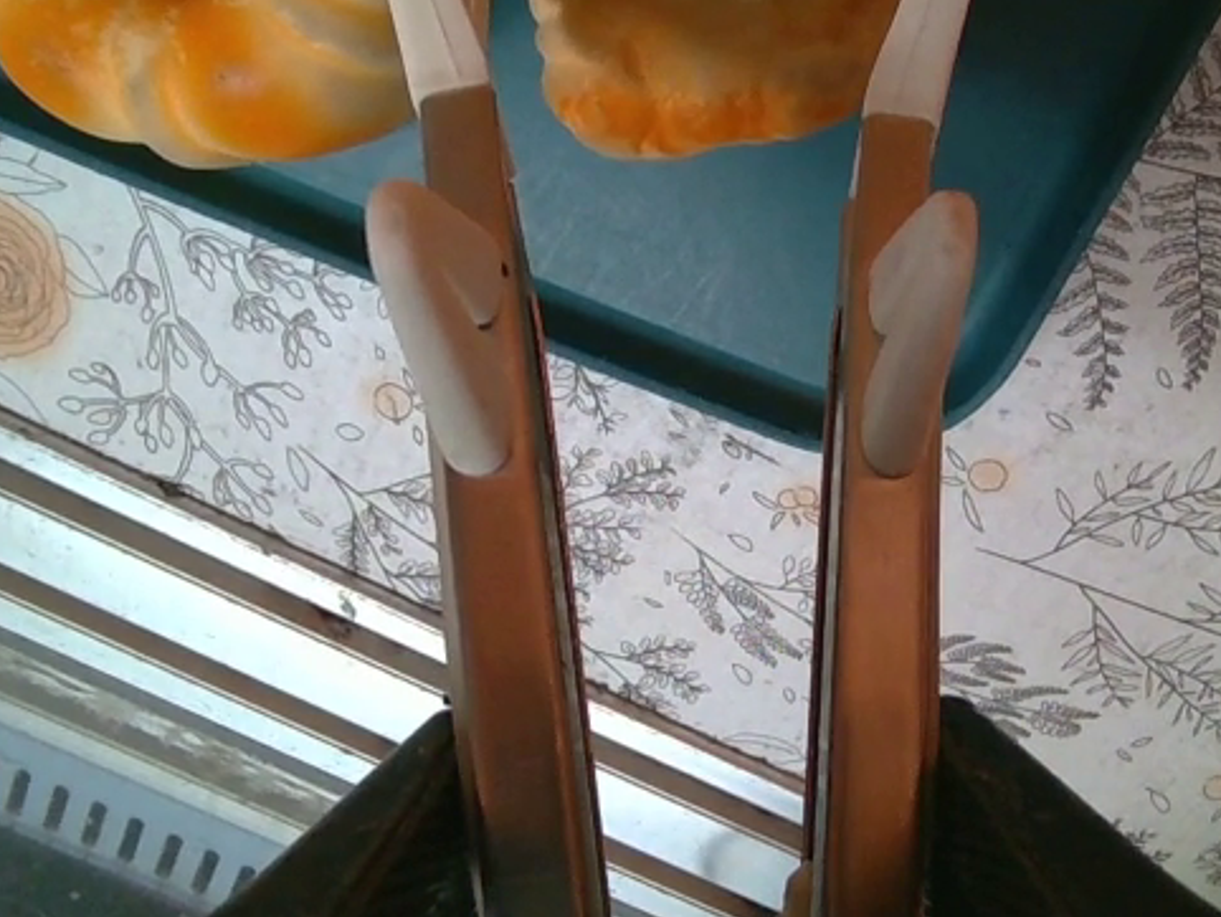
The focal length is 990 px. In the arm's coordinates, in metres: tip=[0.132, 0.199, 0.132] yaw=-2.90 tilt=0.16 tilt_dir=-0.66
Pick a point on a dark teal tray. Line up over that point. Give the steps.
Dark teal tray: at (685, 277)
Where the gripper would land: (749, 379)
Error right in the picture ≈ -0.013 m
Error up in the picture ≈ 0.022 m
Picture right, in the arm's axes = (cos(yaw), sin(yaw)) = (cos(-2.90), sin(-2.90)) = (-0.971, -0.239)
Picture up, in the arm's axes = (-sin(yaw), cos(yaw)) = (0.239, -0.971)
Move = error right * picture right + error up * picture up = -0.013 * (-0.971, -0.239) + 0.022 * (0.239, -0.971) = (0.018, -0.018) m
Target = tip + move = (0.132, 0.199) + (0.018, -0.018) = (0.150, 0.181) m
Distance to move = sqrt(0.018^2 + (-0.018)^2) = 0.025 m
Lined up before moving (within 0.02 m)? 0.025 >= 0.02, so no
